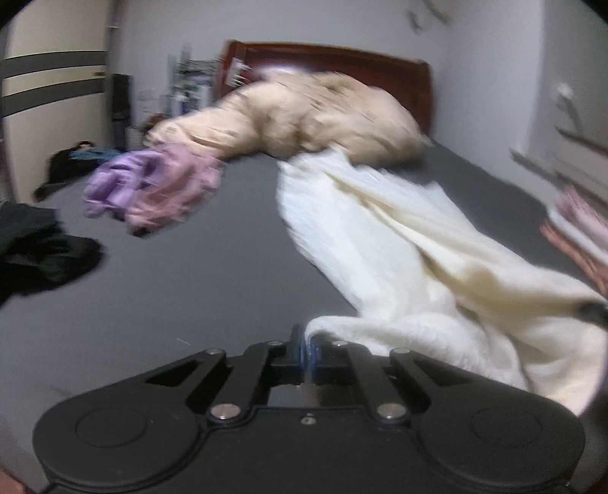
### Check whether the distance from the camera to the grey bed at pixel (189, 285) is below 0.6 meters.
Yes

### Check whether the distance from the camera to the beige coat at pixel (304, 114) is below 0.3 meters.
No

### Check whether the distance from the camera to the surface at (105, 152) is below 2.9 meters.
Yes

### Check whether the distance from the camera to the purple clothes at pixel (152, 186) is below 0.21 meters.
No

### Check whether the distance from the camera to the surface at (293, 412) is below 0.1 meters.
Yes

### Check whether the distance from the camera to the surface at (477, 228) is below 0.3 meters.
No

